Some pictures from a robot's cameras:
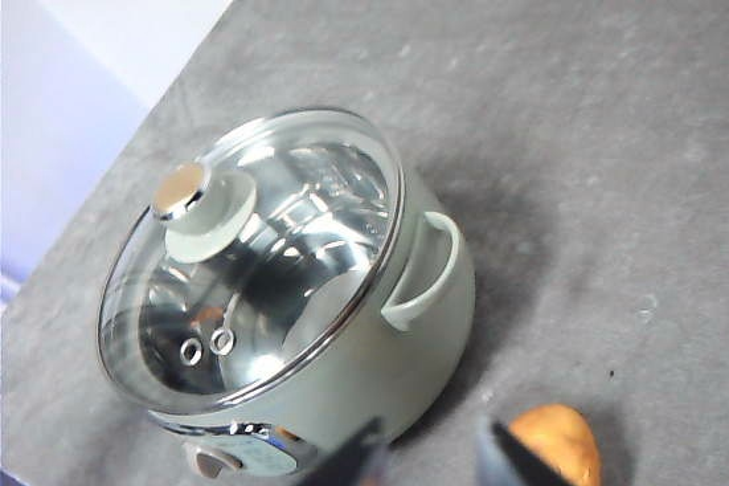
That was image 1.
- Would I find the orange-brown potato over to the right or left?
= right
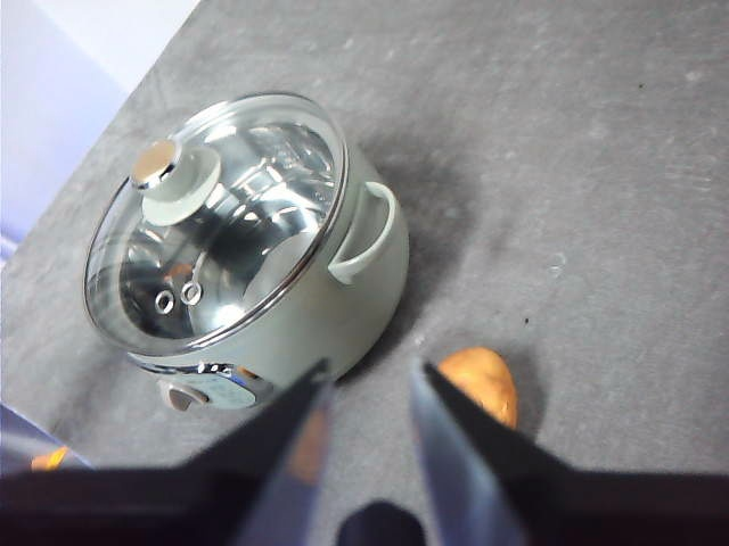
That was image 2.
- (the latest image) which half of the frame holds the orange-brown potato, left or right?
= right
